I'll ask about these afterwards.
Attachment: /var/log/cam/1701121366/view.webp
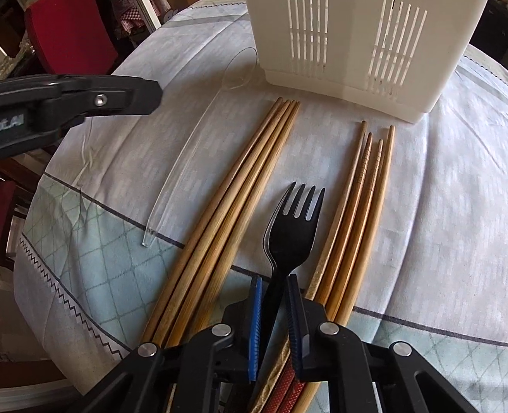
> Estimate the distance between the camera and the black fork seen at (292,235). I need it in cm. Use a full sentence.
Judging by eye, the black fork seen at (292,235) is 12.9cm from the camera.
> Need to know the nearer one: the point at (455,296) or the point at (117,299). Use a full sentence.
The point at (455,296) and the point at (117,299) differ in depth, and the closer of them is the point at (455,296).
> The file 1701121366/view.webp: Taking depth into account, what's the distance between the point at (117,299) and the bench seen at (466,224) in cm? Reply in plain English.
Straight-line distance, the point at (117,299) to the bench seen at (466,224): 25.0cm.
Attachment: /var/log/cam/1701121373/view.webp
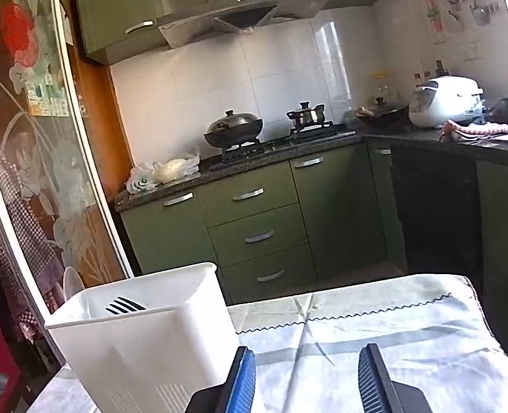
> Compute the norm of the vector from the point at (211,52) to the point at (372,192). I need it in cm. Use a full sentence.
In the real scene, the point at (211,52) and the point at (372,192) are separated by 129.9cm, point to point.
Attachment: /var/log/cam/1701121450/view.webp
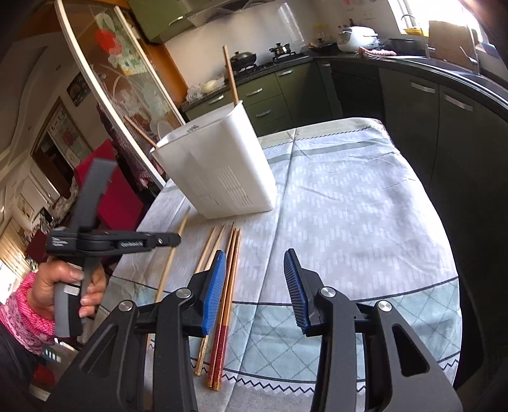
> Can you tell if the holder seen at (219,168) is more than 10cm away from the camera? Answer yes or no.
Yes.
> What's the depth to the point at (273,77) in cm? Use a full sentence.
From where the picture was taken, the point at (273,77) is about 139.9cm away.
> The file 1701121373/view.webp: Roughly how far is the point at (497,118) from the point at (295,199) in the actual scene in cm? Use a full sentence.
From the point at (497,118) to the point at (295,199) it is 101.7cm.
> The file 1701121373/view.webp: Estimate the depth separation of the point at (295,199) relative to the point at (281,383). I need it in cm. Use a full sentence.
The range offset of the point at (295,199) beyond the point at (281,383) is 147.6cm.
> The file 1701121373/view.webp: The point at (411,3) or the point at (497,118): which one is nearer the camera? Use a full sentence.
Of the point at (411,3) and the point at (497,118), nearest the camera position is the point at (497,118).
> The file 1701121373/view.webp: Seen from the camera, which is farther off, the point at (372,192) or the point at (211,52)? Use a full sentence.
Ranking the point at (372,192) and the point at (211,52) by depth, the farther comes out as the point at (211,52).
